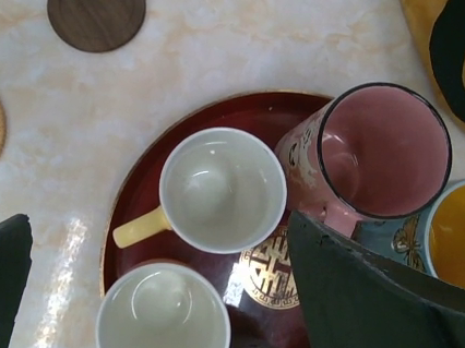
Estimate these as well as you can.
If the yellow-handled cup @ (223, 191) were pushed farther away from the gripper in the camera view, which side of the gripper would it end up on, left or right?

right

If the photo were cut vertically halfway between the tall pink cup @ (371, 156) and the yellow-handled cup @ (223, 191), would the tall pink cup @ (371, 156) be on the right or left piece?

right

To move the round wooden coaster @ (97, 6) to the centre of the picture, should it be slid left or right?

right

